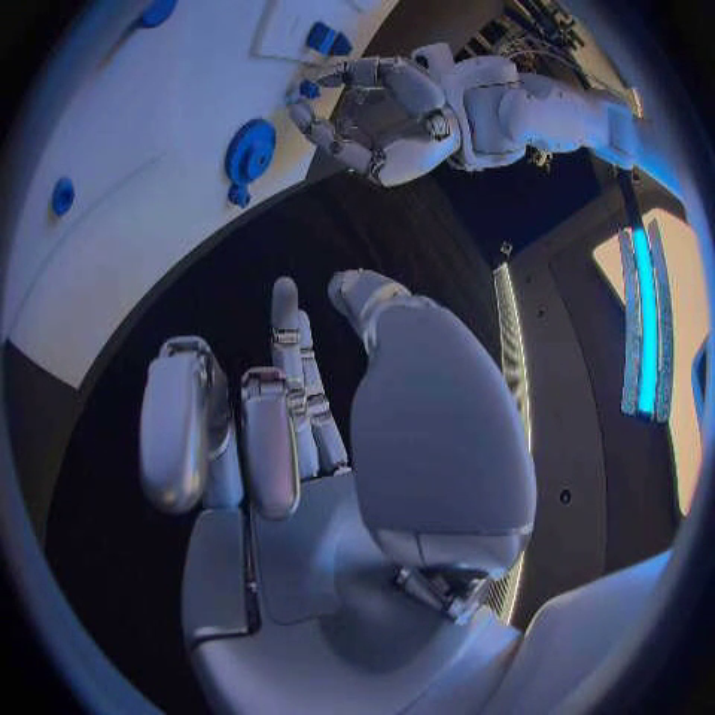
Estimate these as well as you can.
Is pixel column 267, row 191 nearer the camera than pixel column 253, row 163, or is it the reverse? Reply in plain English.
The closer one is pixel column 253, row 163.

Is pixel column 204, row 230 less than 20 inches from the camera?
Yes.

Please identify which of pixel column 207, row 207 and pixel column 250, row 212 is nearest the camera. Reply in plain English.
pixel column 207, row 207

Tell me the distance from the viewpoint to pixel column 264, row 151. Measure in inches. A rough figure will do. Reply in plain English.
6 inches from the camera.

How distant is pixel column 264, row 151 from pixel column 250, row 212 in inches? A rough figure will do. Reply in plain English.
About 4 inches, straight-line.

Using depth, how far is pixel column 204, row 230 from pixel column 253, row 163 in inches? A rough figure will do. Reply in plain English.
That's roughly 3 inches.

